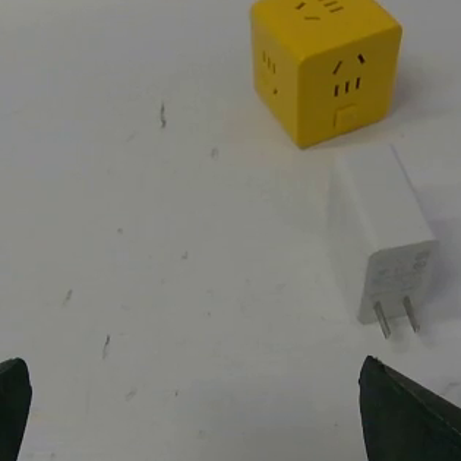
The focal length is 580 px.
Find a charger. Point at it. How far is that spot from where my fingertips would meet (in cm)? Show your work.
Where the fingertips would meet: at (190, 375), depth ≈ 14.9 cm
Charger: at (382, 242), depth ≈ 22.7 cm
Forward = object depth - fingertip depth = 22.7 - 14.9 = 7.8 cm
Right of the fingertips ≈ 7.3 cm
Down from the fingertips ≈ -4.3 cm
Straight-line distance = √(forward² + right² + down²) = √(7.8² + 7.3² + (-4.3)²) = 11.5 cm
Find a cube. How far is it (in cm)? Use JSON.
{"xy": [324, 43], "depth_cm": 28.4}
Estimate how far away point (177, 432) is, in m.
0.244
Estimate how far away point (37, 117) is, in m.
0.369
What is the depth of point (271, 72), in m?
0.316
